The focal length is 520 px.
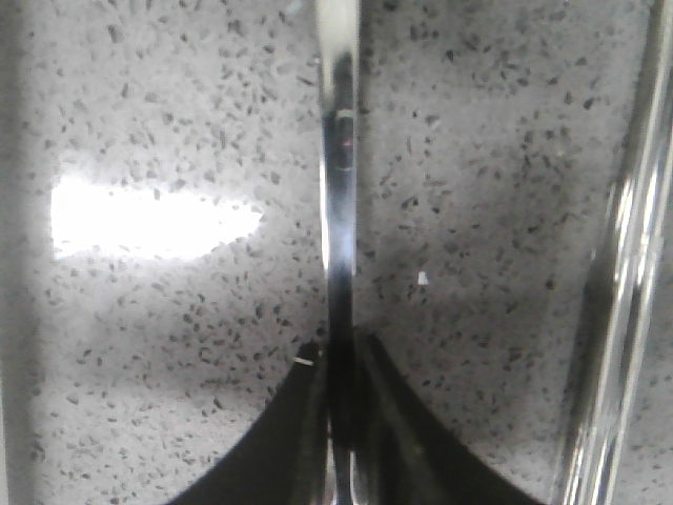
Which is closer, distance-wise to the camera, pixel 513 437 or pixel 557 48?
pixel 557 48

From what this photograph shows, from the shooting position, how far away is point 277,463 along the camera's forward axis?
70 mm

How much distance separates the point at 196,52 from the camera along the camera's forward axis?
0.353ft

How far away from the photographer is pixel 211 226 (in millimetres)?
116

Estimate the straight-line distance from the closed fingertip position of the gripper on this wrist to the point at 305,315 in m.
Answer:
0.02

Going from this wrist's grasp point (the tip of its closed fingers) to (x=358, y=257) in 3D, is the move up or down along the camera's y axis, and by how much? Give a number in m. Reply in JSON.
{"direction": "up", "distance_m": 0.028}

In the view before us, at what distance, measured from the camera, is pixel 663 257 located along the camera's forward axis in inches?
4.80

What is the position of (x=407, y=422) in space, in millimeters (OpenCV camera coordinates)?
(11, 28, 80)

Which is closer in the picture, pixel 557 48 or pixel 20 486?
pixel 557 48

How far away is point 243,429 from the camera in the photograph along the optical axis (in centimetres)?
12.9

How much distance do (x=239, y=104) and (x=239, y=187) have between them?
0.02 meters

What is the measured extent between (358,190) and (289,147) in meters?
0.02

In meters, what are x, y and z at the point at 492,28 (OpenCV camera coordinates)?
(0.033, -0.044, 0.109)

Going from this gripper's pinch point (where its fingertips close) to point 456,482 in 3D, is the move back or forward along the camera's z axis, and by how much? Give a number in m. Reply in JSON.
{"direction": "back", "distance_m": 0.052}

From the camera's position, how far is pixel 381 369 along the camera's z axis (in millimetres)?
97

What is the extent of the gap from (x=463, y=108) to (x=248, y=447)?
0.263ft

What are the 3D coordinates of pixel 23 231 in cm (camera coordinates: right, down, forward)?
(-6.8, -0.2, 11.5)

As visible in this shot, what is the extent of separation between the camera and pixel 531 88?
0.367 ft

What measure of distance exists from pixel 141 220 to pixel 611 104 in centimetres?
10.6

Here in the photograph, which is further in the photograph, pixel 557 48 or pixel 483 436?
pixel 483 436

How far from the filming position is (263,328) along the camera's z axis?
12.3 cm

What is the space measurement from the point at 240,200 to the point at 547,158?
69mm

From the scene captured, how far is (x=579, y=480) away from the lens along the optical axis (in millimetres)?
135

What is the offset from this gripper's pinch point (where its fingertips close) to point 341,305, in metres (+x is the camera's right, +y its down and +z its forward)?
(-0.001, -0.017, 0.004)

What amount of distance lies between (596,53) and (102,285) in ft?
0.39
